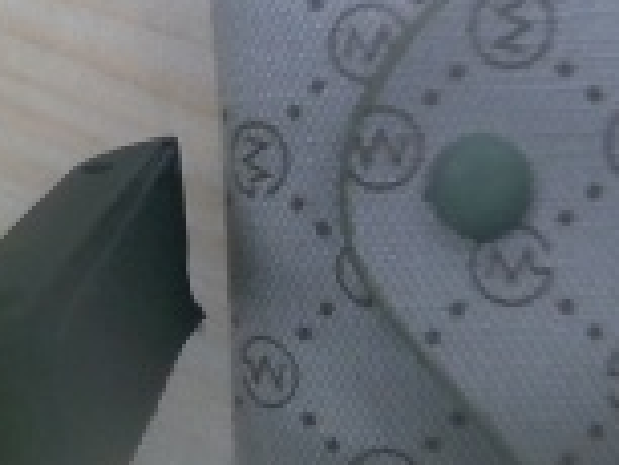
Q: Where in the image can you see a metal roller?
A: This photo doesn't show any metal roller.
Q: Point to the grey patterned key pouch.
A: 495,240
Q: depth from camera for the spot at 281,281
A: 3.9 inches
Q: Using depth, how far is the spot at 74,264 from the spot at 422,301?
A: 1.3 inches
